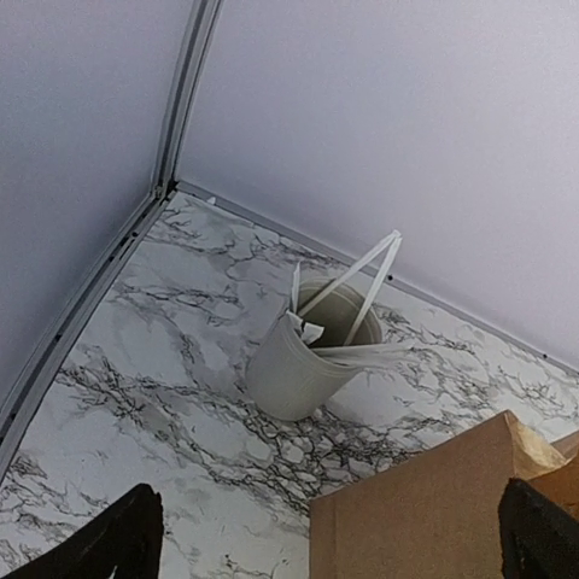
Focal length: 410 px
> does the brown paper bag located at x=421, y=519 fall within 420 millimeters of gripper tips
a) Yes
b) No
a)
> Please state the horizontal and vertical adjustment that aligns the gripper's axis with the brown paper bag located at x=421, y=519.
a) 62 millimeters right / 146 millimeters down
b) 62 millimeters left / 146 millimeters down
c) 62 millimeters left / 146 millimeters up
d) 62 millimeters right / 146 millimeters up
a)
